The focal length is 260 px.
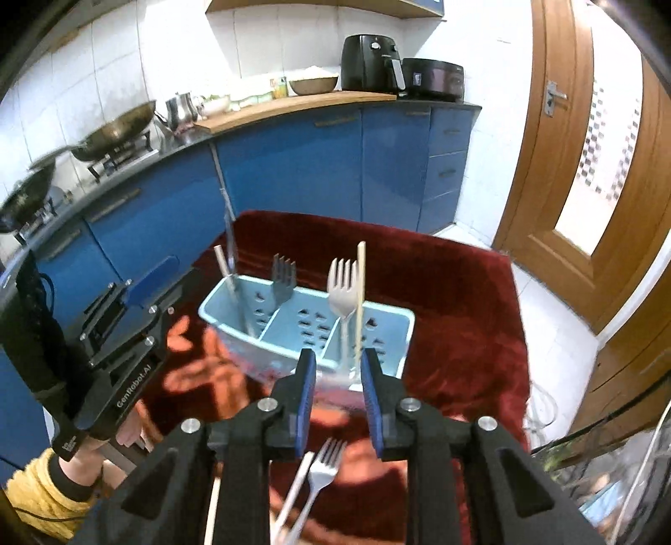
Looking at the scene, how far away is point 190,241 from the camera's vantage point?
2.038ft

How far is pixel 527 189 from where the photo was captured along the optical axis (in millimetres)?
951

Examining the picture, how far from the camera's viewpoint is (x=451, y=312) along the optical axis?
332 millimetres

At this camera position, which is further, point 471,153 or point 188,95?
point 471,153

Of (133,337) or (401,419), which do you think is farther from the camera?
(133,337)

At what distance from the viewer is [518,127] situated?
2.649 ft

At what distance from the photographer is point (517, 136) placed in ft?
2.77

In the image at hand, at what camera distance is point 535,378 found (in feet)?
2.60

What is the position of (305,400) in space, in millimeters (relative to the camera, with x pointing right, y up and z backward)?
(-11, -38, -83)

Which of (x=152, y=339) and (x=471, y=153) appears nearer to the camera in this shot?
(x=152, y=339)

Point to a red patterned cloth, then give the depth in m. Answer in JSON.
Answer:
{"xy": [461, 302], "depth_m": 0.341}

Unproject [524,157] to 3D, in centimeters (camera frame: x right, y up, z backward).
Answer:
(91.1, 64.8, -86.5)

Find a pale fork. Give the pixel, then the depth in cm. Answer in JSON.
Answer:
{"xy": [343, 289], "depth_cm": 21.4}

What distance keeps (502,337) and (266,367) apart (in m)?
0.29

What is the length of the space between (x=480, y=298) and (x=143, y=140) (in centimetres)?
99.0

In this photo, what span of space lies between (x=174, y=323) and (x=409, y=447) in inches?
16.17

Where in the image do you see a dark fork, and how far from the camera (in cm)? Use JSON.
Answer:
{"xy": [282, 279], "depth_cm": 22.9}

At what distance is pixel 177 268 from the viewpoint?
0.19 metres

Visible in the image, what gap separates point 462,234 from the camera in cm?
141.9

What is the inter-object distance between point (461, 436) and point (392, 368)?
20.1 cm
